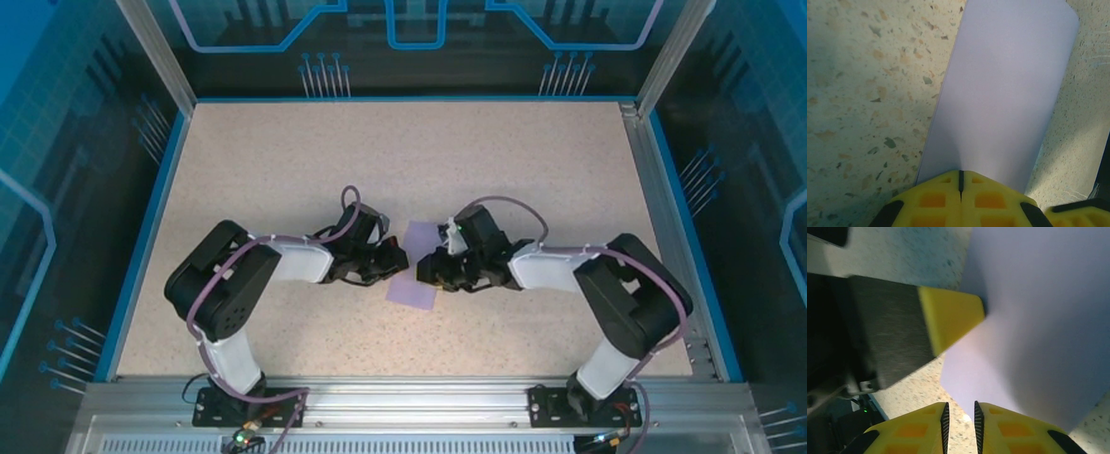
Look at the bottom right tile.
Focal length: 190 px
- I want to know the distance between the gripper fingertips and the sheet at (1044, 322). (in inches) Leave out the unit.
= 2.3
